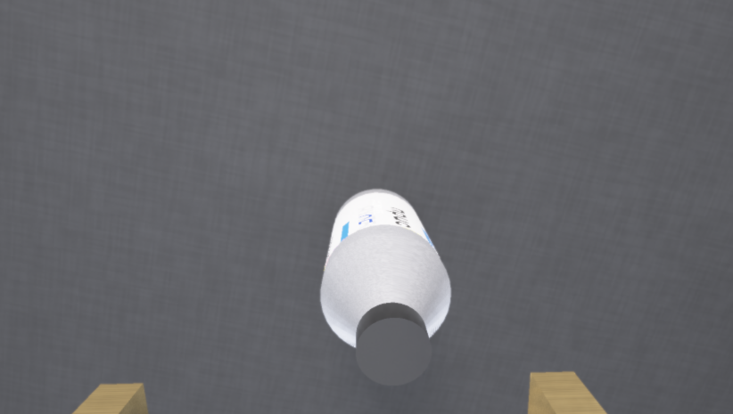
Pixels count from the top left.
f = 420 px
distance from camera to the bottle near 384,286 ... 18.5 cm
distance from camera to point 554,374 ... 11.2 cm
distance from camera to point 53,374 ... 35.1 cm
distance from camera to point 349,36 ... 29.3 cm
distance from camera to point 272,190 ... 31.8 cm
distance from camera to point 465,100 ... 30.5 cm
